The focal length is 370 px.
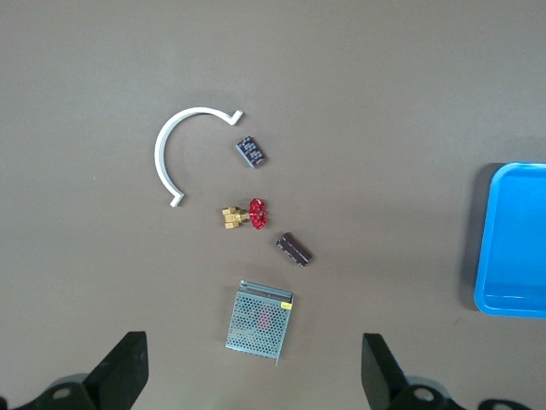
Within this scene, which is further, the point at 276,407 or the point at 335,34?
the point at 276,407

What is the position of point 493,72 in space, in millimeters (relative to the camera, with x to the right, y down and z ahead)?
(361, -215, 591)

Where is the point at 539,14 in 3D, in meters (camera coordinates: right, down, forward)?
(0.422, -0.300, 0.576)

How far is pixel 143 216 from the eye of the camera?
65.9 centimetres

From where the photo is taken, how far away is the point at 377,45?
1.954ft

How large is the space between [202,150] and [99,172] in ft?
0.629

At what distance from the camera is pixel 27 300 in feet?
2.279

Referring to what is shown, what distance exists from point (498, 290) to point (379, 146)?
33.6cm

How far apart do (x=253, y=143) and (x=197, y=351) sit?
40.7 centimetres

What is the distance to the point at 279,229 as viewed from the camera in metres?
0.649

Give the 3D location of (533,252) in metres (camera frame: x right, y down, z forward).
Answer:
(0.455, 0.083, 0.622)

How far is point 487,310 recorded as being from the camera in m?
0.615

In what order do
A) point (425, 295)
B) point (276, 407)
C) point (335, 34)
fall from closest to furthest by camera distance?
1. point (335, 34)
2. point (425, 295)
3. point (276, 407)

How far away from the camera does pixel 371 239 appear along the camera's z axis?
0.641m

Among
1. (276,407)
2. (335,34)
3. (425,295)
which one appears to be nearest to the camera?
(335,34)

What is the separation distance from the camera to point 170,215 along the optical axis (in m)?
0.656

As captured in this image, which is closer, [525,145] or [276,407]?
[525,145]

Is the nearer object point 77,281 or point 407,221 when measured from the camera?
point 407,221

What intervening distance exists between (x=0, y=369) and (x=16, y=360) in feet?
0.129

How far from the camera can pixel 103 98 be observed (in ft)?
2.074

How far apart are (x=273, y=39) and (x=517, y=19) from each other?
0.388 m

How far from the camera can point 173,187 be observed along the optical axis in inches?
24.68

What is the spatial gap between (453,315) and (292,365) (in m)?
0.312
